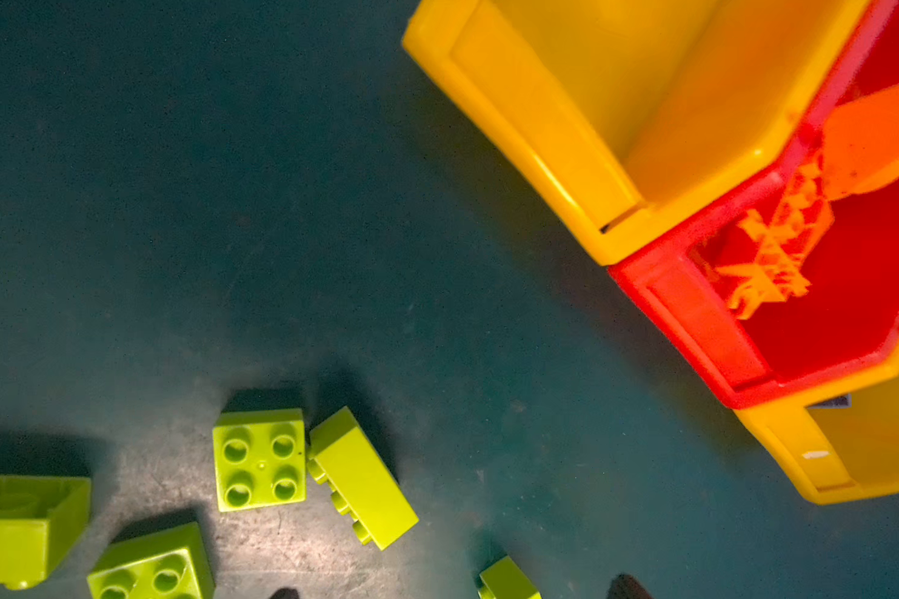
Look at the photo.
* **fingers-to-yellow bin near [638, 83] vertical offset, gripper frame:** Up by 11.2 cm.
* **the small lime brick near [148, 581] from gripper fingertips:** 12.3 cm.
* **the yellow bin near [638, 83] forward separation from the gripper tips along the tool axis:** 17.7 cm.
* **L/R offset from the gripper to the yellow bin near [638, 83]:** Right by 9.8 cm.
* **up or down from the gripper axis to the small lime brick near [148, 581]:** Down.
